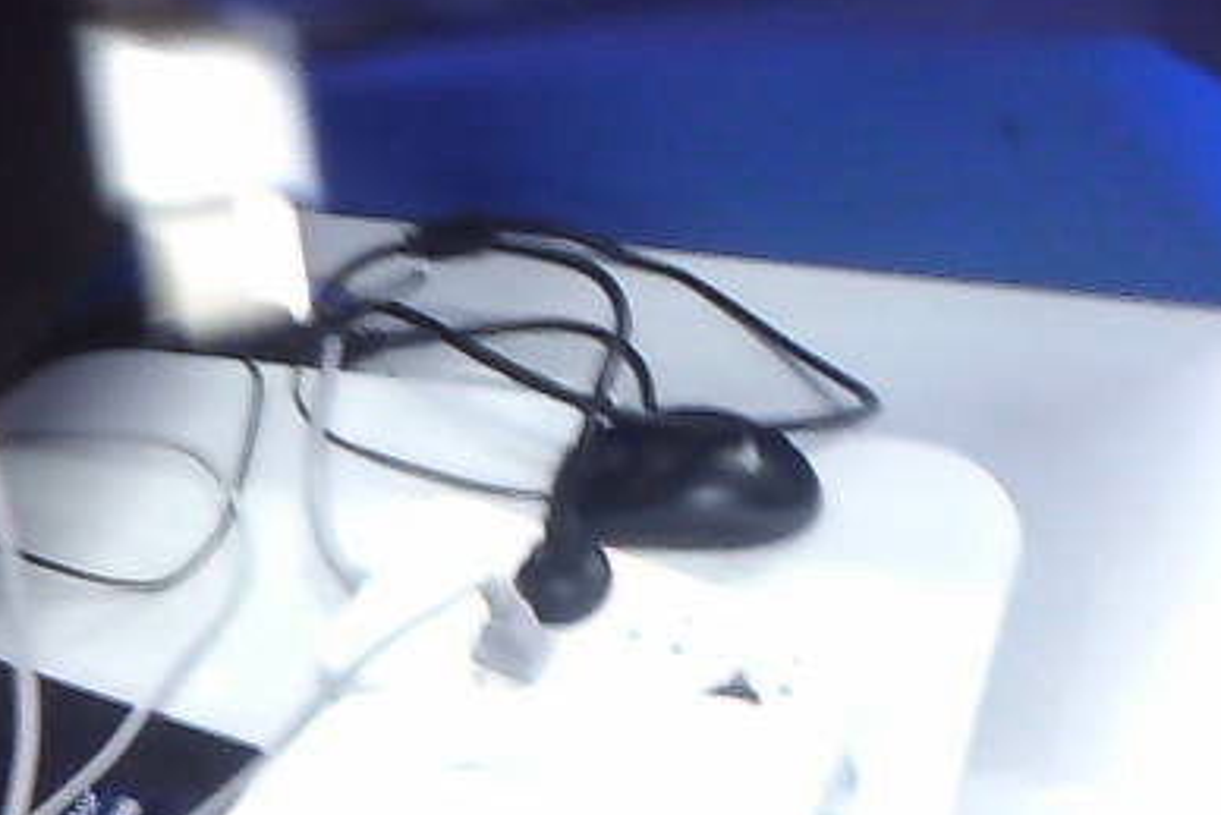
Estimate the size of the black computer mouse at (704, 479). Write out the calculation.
Real span ≈ 10.4 cm
Opposite edges: (558, 479), (816, 479)
Span in pixels = 816 − 558 = 258 px
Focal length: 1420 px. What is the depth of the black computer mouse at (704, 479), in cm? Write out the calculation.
Distance from the camera = focal length × real span ÷ span in pixels = 1420 × 10.4 ÷ 258 = 57.2 cm
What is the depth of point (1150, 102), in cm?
68.8
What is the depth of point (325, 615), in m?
0.562
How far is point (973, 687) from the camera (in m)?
0.530
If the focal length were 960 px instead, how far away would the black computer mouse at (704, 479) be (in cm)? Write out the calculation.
Distance from the camera = focal length × real span ÷ span in pixels = 960 × 10.4 ÷ 258 = 38.7 cm
